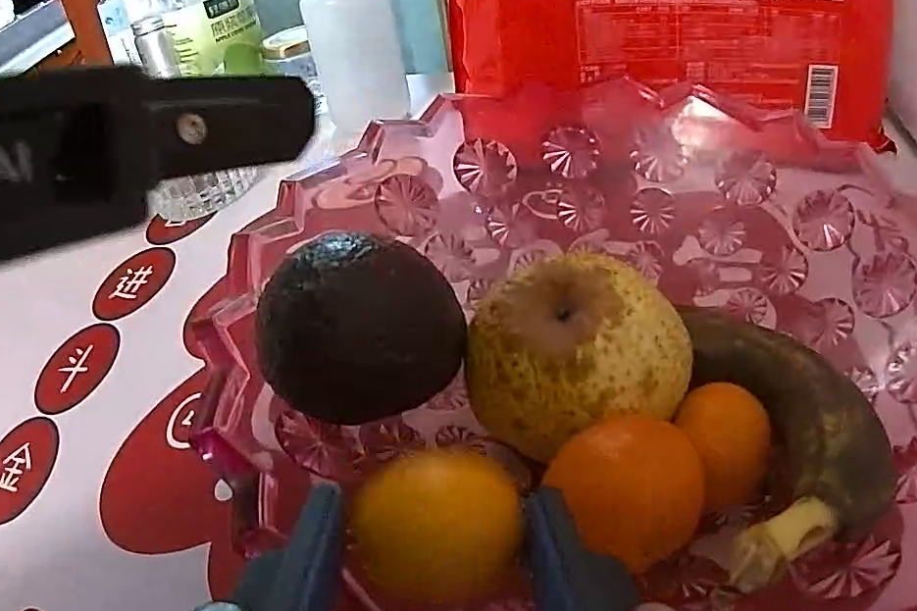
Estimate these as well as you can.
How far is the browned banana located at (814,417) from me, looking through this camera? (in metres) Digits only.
0.140
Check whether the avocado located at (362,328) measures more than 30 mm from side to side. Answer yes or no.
Yes
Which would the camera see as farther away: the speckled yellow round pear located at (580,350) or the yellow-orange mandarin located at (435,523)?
speckled yellow round pear
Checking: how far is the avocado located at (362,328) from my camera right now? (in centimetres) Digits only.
15.4
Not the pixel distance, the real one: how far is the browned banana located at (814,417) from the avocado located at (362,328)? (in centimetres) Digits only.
12.6
